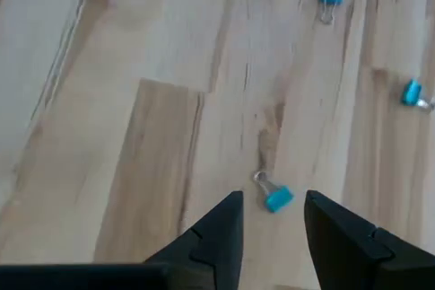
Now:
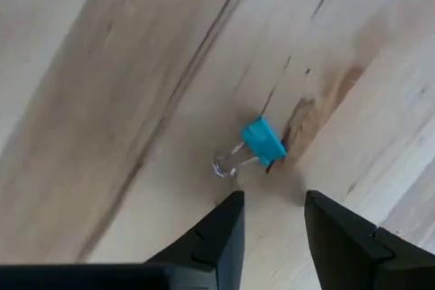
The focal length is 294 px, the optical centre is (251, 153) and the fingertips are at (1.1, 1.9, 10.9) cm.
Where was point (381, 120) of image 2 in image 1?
[309, 123]
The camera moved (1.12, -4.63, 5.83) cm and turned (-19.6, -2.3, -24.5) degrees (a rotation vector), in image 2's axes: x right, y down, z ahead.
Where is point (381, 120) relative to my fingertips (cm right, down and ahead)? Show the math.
Same point in image 1: (309, 123)
Lens distortion: small
With the camera's turn undone = (309, 123) rotated by (19.6, 2.3, 24.5) degrees = (357, 49)
Shift in y = 49 - 120 = -71 px
Pixels from centre = 49 - 153 = -104 px
Depth = (focal length * move down - pixels from centre * move ahead) / shift = (294 * (-4.63) - (-104) * 5.83) / (-71) = (-1361.22 - (-606.32)) / (-71) = -754.9 / (-71) = 10.6 cm
Right of the camera = (x - centre x) * depth / focal length = (381 - 251) * 10.6 / 294 = 4.7 cm
Down from the camera = (y - centre y) * depth / focal length = (120 - 153) * 10.6 / 294 = -1.2 cm
Offset = (right, down, depth) - fingertips = (4.7, -1.2, 10.6) - (1.1, 1.9, 10.9) = (3.6, -3.1, -0.3) cm
Would closing now pinch that exact spot? no
